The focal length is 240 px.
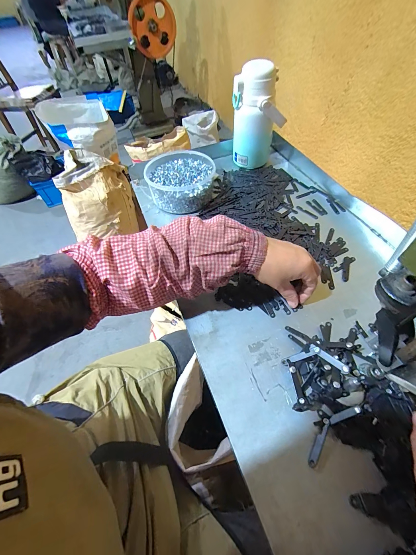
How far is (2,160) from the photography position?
1.687m

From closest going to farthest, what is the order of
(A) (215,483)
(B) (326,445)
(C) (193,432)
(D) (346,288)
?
1. (B) (326,445)
2. (D) (346,288)
3. (A) (215,483)
4. (C) (193,432)

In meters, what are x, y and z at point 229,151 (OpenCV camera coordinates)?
(0.058, -0.342, 0.660)

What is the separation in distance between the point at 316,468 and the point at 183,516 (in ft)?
1.024

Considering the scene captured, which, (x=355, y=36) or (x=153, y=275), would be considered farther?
(x=355, y=36)

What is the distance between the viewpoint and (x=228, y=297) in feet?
1.307

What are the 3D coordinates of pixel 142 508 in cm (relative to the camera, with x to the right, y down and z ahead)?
(-9.5, 33.7, 35.4)

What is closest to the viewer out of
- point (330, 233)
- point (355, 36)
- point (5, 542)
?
point (5, 542)

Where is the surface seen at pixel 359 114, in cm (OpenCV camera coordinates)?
(74.5, -80.4, 119.4)

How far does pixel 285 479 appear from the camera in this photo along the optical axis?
0.261 meters

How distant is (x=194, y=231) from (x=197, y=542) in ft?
1.595

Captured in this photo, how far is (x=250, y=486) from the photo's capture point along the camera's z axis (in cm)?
25.7

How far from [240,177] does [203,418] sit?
0.854m

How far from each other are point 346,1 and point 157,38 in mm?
1676

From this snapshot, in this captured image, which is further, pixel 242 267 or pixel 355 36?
pixel 355 36

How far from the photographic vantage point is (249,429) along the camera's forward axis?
28.9 centimetres

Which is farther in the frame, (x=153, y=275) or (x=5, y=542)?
(x=153, y=275)

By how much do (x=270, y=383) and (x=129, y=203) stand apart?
1.171 meters

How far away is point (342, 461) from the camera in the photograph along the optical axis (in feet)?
0.874

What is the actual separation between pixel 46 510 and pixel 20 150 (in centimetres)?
223.6

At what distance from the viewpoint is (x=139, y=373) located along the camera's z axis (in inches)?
22.00

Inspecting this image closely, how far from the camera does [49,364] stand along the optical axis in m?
1.163

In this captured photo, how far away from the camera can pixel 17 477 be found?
0.181m
